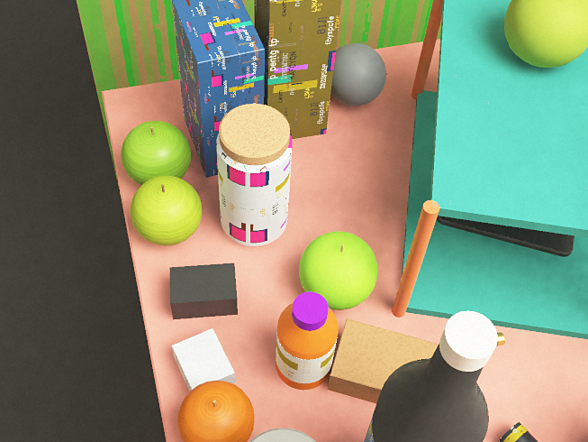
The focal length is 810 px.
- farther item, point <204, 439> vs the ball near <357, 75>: The ball near <357, 75>.
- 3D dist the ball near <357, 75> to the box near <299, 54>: 108 mm.
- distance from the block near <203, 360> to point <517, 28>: 410 mm.
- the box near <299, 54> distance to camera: 812 mm.
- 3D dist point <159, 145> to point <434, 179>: 300 mm.
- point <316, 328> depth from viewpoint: 675 mm.
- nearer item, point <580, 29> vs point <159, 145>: Point <580, 29>.
